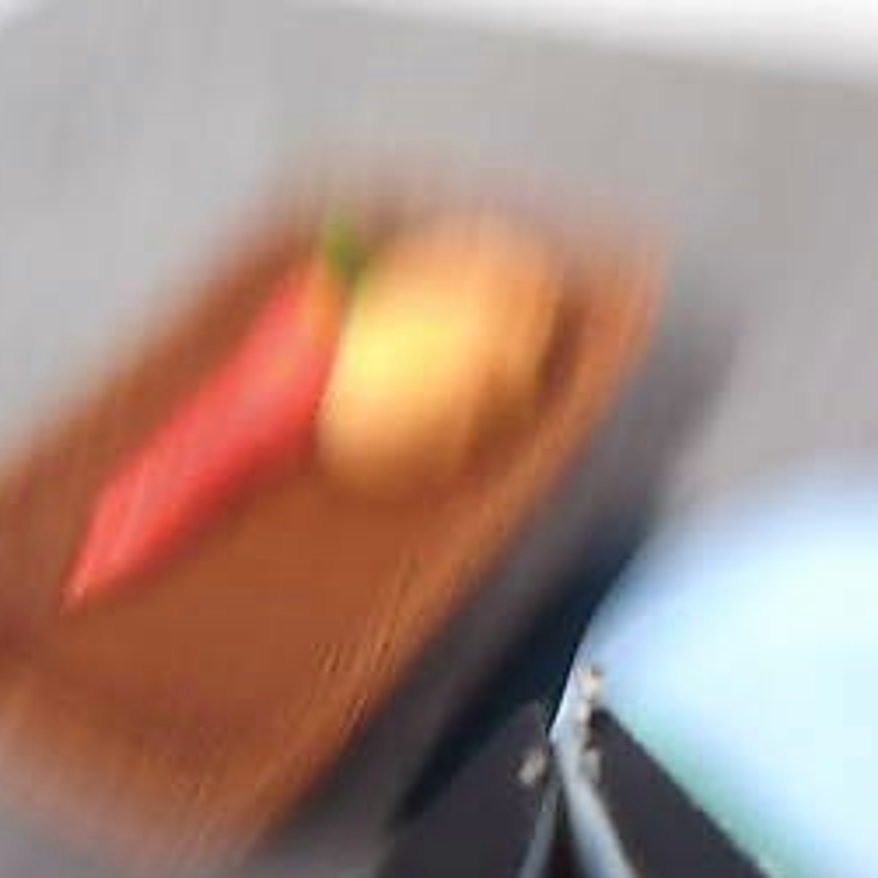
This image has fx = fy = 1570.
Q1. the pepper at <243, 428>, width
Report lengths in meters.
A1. Roughly 0.046m.

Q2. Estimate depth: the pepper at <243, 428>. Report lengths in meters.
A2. Roughly 0.610m.

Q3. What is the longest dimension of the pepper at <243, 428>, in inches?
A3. Roughly 5.8in.

